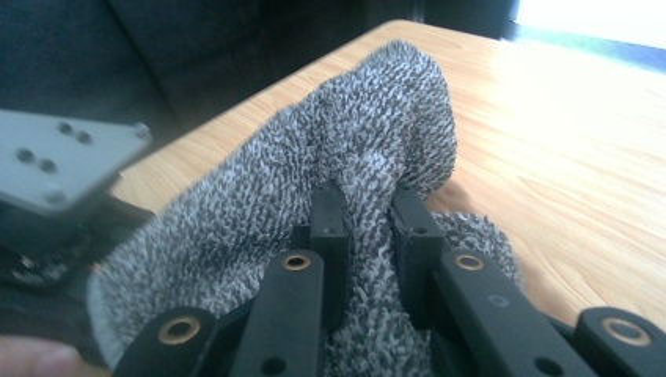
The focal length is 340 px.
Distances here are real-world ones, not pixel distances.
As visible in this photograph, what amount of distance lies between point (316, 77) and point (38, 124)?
1.205 feet

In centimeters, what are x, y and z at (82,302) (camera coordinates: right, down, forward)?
(-10.9, 5.0, 14.7)

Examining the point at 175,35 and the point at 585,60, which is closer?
the point at 585,60

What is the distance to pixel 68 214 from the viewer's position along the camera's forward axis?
11.6 centimetres

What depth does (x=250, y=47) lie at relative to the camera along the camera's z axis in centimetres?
109.8

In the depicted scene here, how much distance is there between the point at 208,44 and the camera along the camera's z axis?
1.019 m

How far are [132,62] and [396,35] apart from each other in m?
0.775

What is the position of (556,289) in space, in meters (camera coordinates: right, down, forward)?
(0.140, 0.064, 0.212)

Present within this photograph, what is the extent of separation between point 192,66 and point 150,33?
0.138m

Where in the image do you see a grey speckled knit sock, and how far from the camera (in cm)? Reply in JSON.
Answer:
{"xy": [369, 148], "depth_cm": 9.4}

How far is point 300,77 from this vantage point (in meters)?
0.469

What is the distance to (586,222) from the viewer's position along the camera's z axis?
241 millimetres

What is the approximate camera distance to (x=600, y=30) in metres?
1.400

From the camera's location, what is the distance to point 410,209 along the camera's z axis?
85 mm

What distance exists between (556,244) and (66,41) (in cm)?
107.7

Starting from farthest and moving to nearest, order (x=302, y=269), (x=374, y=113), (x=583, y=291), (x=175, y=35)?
(x=175, y=35) > (x=583, y=291) > (x=374, y=113) > (x=302, y=269)

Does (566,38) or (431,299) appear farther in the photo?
(566,38)

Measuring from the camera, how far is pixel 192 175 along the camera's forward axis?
35.6cm
